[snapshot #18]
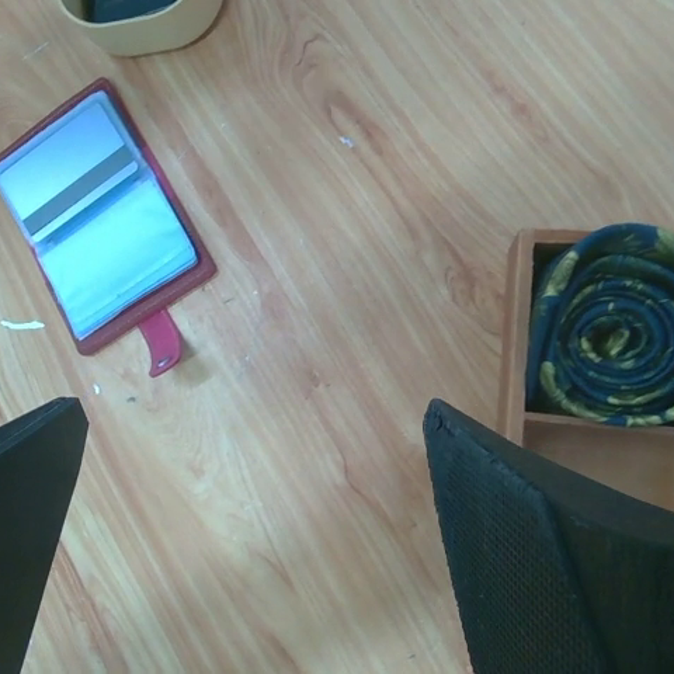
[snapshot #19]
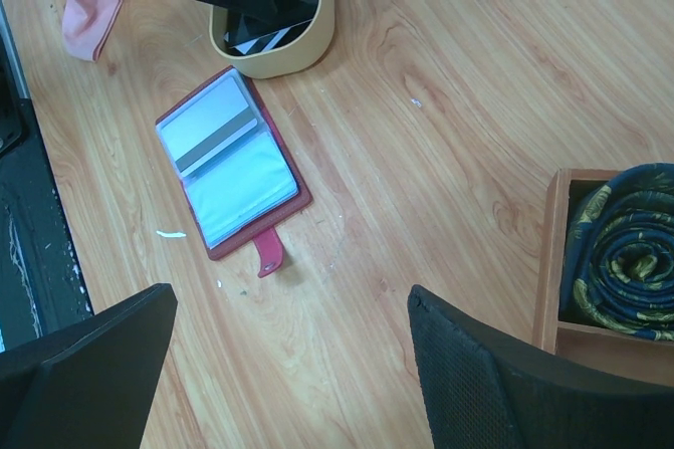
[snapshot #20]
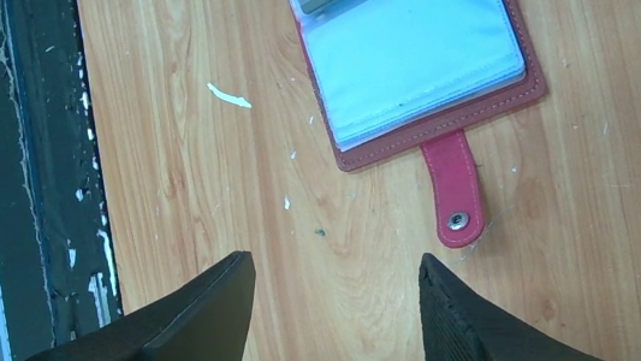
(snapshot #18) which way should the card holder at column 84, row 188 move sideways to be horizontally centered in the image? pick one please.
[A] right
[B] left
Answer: [A] right
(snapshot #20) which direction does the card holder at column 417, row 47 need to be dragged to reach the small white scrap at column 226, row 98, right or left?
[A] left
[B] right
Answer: [A] left
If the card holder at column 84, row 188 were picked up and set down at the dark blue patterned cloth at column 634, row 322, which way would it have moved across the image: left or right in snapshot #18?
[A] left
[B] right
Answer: [B] right
